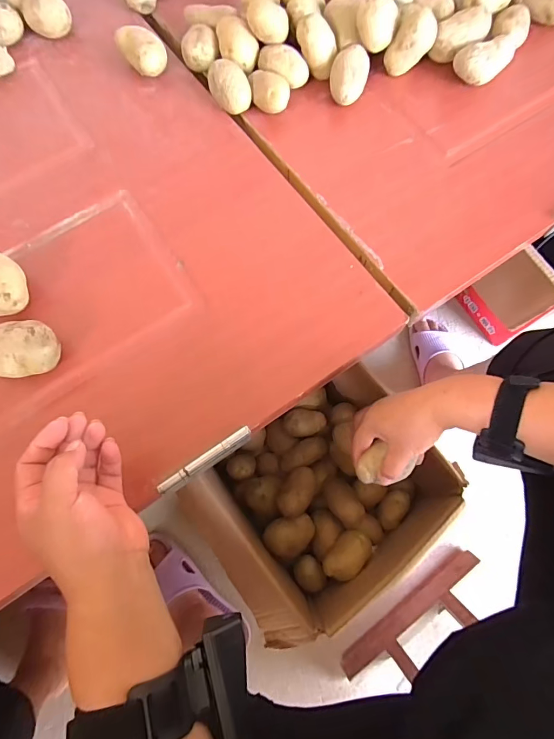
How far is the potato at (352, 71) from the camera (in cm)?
53.1
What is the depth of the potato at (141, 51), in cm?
53.9
